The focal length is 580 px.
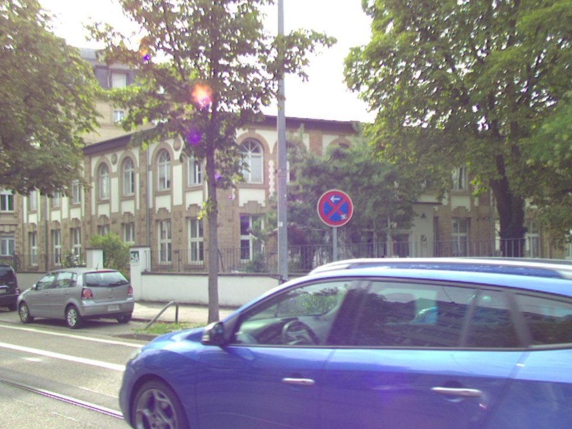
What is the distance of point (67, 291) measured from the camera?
13877 mm

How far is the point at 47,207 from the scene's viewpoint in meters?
36.9

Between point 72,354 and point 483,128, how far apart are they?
1607 centimetres

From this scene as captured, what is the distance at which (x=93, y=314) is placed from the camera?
13602 millimetres

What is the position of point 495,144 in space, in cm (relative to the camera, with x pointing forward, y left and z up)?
(2030, -714, 229)

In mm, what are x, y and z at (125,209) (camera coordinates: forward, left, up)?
(31350, 8753, 241)

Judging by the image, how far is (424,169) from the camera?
21399mm

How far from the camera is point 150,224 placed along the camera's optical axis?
29785mm

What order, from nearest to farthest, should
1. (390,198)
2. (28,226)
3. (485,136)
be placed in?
(390,198), (485,136), (28,226)

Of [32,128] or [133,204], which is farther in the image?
[133,204]

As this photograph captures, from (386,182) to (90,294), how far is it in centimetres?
1165

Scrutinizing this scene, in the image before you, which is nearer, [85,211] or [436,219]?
[436,219]

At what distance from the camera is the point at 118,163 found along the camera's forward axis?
3188 centimetres

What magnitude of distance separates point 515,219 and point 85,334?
54.8ft

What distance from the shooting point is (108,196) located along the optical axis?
32.8m

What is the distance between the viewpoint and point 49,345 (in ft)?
35.5

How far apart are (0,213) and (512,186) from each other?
41.8 metres

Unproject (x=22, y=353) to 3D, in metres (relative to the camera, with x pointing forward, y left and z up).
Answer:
(9.54, 4.47, -2.29)

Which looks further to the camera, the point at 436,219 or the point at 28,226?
the point at 28,226

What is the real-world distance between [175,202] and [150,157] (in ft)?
10.4

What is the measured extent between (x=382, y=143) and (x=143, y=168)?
507 inches

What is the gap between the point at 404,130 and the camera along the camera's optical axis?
21.1 metres

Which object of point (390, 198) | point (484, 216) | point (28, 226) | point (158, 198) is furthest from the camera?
point (28, 226)
